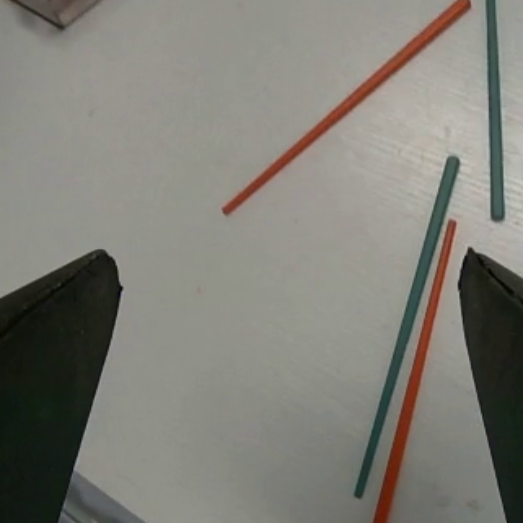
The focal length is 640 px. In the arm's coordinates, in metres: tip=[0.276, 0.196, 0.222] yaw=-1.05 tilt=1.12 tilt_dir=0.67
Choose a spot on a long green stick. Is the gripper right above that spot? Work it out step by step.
Long green stick: pixel (492, 41)
Spot straight below the gripper: (415, 305)
Offset right in the picture ~ 0.048 m
Offset up in the picture ~ 0.144 m
Picture right, in the arm's axes = (cos(yaw), sin(yaw)) = (cos(-1.05), sin(-1.05)) = (0.498, -0.867)
Picture up, in the arm's axes = (-sin(yaw), cos(yaw)) = (0.867, 0.498)
Move = offset right * picture right + offset up * picture up = 0.048 * (0.498, -0.867) + 0.144 * (0.867, 0.498) = (0.149, 0.030) m
Goal = tip + move = (0.276, 0.196) + (0.149, 0.030) = (0.425, 0.226) m
Length of the move = sqrt(0.149**2 + 0.030**2) = 0.152 m
Lined up (within 0.02 m)? 0.152 >= 0.02, so no
